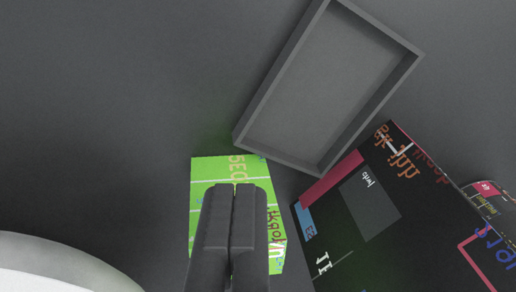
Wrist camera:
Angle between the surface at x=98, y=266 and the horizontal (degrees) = 58
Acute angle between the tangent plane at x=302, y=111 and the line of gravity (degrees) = 90
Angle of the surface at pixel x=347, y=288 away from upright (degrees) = 0
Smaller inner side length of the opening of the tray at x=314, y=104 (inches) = 2.5
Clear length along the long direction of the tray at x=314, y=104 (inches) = 3.7
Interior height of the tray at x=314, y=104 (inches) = 0.4
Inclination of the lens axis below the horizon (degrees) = 54
